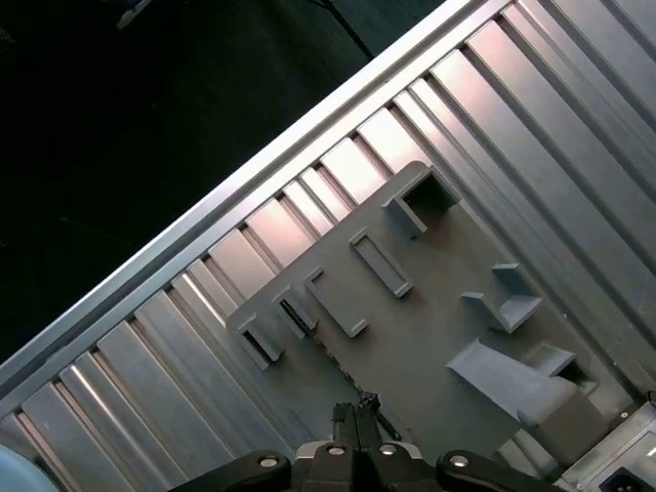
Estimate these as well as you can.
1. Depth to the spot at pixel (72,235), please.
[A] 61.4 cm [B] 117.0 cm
[B]
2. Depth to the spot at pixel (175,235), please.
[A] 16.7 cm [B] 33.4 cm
[B]
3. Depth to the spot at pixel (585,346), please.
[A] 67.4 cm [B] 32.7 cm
[B]
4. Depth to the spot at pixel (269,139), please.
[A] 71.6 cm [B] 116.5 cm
[B]
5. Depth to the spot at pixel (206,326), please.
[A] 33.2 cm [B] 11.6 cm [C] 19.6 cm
[A]
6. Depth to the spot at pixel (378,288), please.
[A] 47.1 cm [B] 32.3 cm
[B]
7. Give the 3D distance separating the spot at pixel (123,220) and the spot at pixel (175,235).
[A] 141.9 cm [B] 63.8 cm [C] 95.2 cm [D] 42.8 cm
[C]
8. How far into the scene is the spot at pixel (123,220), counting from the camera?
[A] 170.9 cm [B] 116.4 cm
[B]
